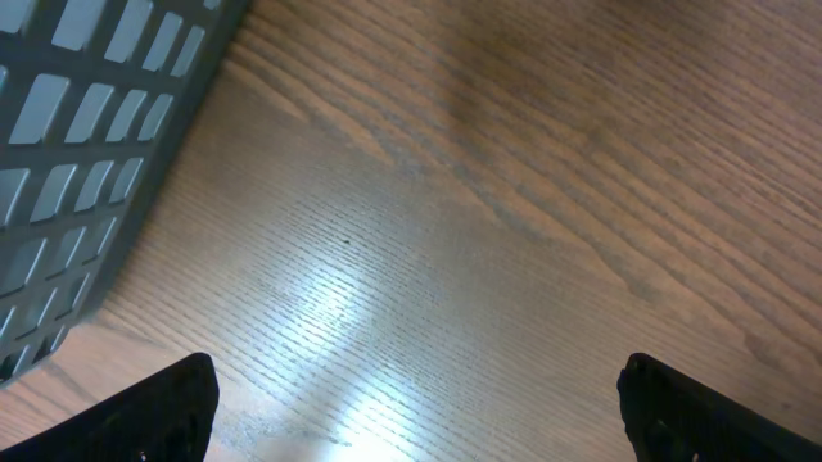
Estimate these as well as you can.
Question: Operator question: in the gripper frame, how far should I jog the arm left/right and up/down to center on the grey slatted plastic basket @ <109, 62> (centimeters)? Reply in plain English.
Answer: Aligning the claw with the grey slatted plastic basket @ <109, 62> in gripper coordinates takes 11.3 cm to the left and 6.1 cm up.

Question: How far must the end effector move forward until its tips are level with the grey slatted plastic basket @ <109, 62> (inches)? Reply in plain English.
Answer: Depth-wise, along the approach, the grey slatted plastic basket @ <109, 62> lies in front of the fingers by 3.7 in.

